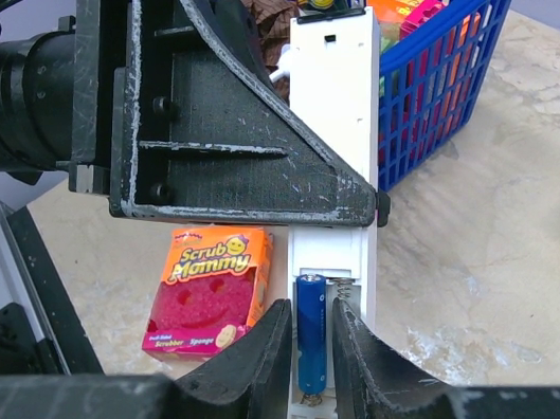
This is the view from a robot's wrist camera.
Input: What is the depth value of the blue cylindrical battery at pixel (310,284) (millimeters)? Roughly is fine. Tell me briefly.
Output: 139 millimeters or so.
Input: How long is the blue cylindrical battery at pixel (310,284) (millimeters)? Roughly is fine. Answer in a sentence.
Output: It's 41 millimeters long.
